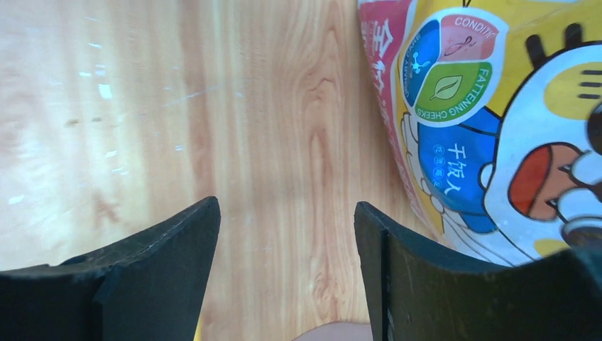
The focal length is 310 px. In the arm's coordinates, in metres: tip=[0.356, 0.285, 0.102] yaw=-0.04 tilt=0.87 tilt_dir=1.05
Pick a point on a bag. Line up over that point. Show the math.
Bag: at (485, 65)
Going straight down, the gripper lands at: (234, 179)
Offset right in the picture: about 0.071 m
Offset up in the picture: about 0.063 m
Picture right, in the arm's axes = (cos(yaw), sin(yaw)) = (cos(-0.04), sin(-0.04)) = (0.999, -0.040)
Picture up, in the arm's axes = (-sin(yaw), cos(yaw)) = (0.040, 0.999)
Move = offset right * picture right + offset up * picture up = 0.071 * (0.999, -0.040) + 0.063 * (0.040, 0.999) = (0.073, 0.060) m
New position = tip + move = (0.356, 0.285) + (0.073, 0.060) = (0.429, 0.345) m
Distance to move = sqrt(0.073^2 + 0.060^2) = 0.094 m
Already lined up (within 0.02 m)? 0.094 >= 0.02, so no
